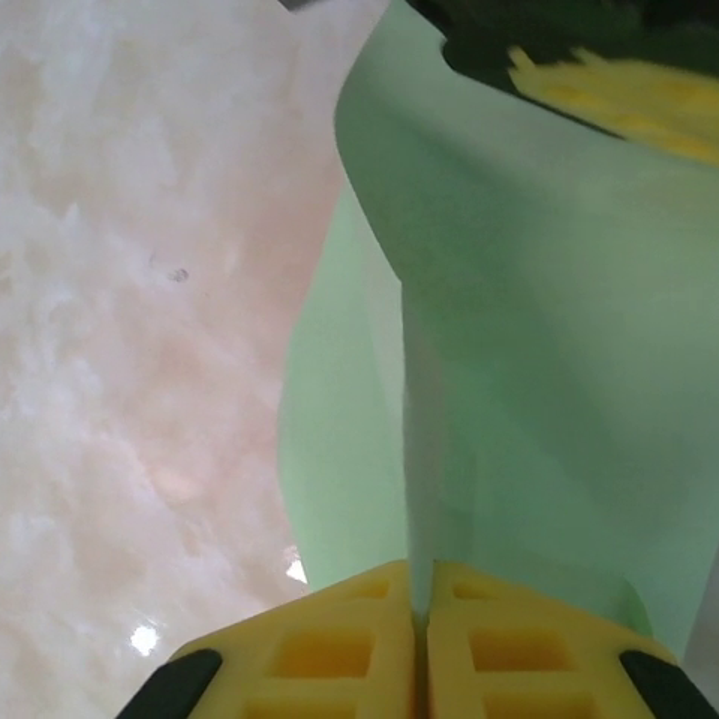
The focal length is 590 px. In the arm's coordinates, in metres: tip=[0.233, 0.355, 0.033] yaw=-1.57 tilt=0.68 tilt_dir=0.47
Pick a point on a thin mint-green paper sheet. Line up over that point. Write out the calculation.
Thin mint-green paper sheet: at (572, 375)
Spot straight below the gripper: (465, 562)
Gap right in the picture ≈ 0.023 m
Gap up in the picture ≈ 0.035 m
Picture right, in the arm's axes = (cos(yaw), sin(yaw)) = (cos(-1.57), sin(-1.57)) = (0.001, -1.000)
Picture up, in the arm's axes = (-sin(yaw), cos(yaw)) = (1.000, 0.001)
Move = gap right * picture right + gap up * picture up = 0.023 * (0.001, -1.000) + 0.035 * (1.000, 0.001) = (0.035, -0.023) m
New position = tip + move = (0.233, 0.355) + (0.035, -0.023) = (0.268, 0.332) m
Distance to move = sqrt(0.035^2 + (-0.023)^2) = 0.042 m
Lined up before moving (within 0.02 m)? 0.042 >= 0.02, so no
